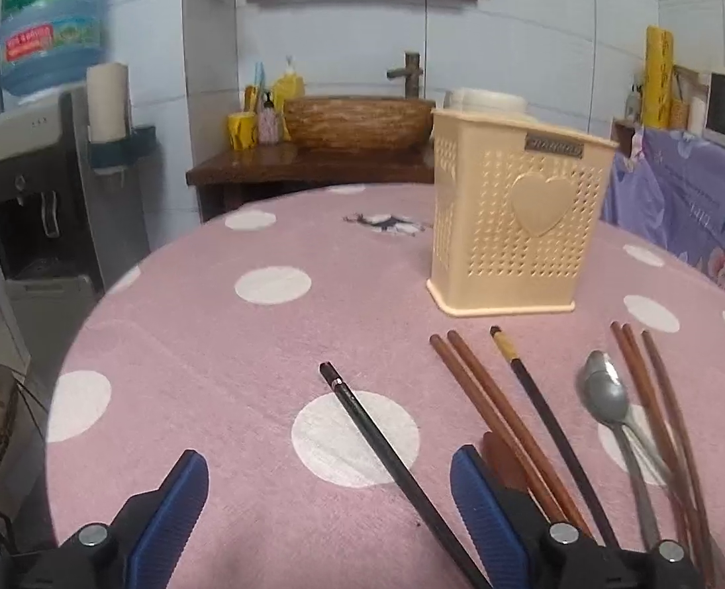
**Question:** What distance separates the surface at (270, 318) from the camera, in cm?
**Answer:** It's roughly 31.1 cm from the lens.

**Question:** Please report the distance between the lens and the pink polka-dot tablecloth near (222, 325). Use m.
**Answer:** I'd say 0.300 m.

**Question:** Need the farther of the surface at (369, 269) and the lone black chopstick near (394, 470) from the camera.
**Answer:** The surface at (369, 269) is the more distant one.

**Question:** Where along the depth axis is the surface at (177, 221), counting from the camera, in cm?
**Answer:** 98.2 cm, roughly.

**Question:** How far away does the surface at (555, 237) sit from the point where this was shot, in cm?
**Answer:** Looks like 29.8 cm.

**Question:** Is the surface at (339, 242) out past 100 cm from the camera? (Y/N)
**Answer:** N

